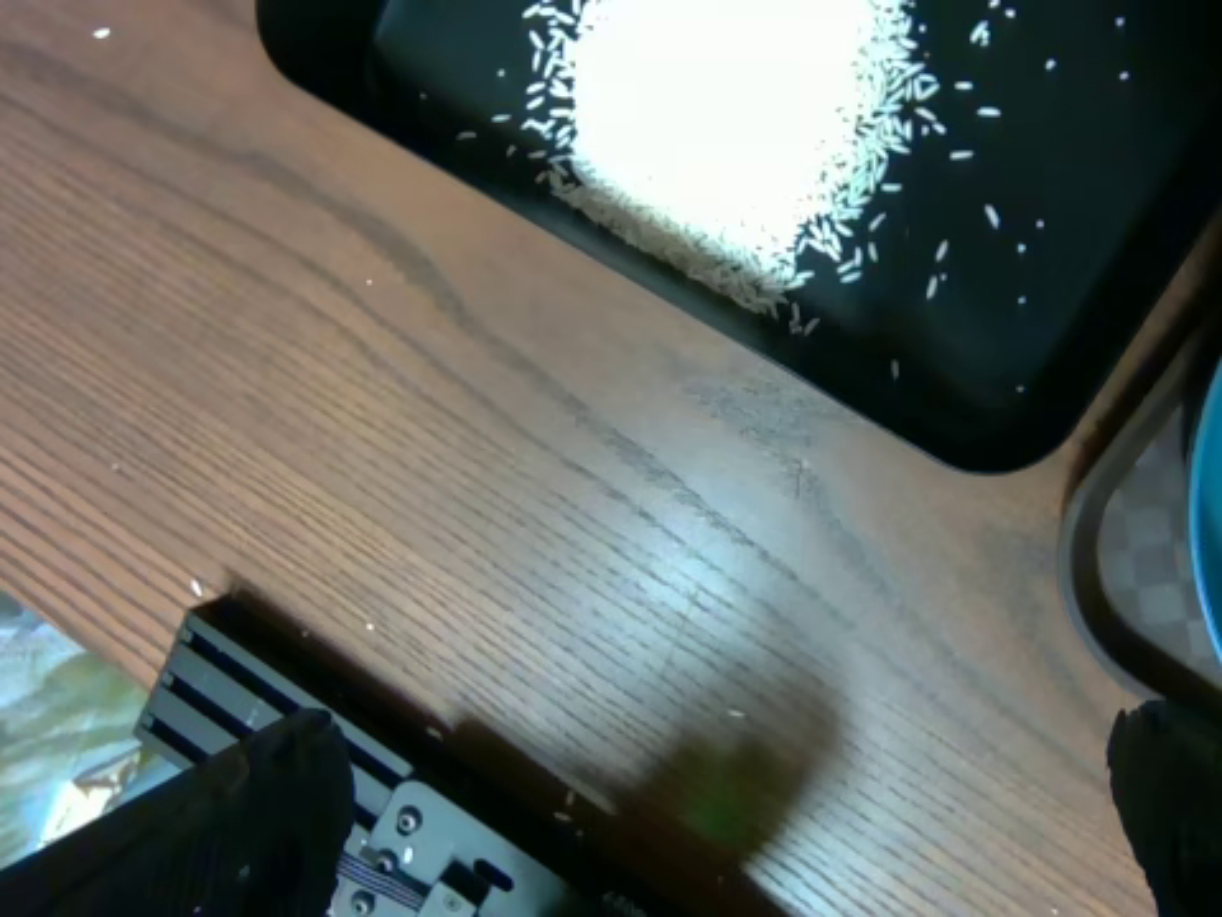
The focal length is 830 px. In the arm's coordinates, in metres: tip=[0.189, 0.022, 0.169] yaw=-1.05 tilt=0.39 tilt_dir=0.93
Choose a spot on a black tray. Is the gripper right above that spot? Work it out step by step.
Black tray: at (1111, 154)
Going straight down, the gripper lands at: (811, 511)
Offset right in the image ≈ 0.087 m
Offset up in the image ≈ 0.111 m
Image right, in the arm's axes = (cos(yaw), sin(yaw)) = (cos(-1.05), sin(-1.05)) = (0.498, -0.867)
Image up, in the arm's axes = (-sin(yaw), cos(yaw)) = (0.867, 0.498)
Move = offset right × image right + offset up × image up = 0.087 × (0.498, -0.867) + 0.111 × (0.867, 0.498) = (0.140, -0.020) m
New position = tip + move = (0.189, 0.022) + (0.140, -0.020) = (0.329, 0.002) m
Length of the move = √(0.140² + (-0.020)²) = 0.141 m
Lined up (within 0.02 m)? 0.141 ≥ 0.02, so no
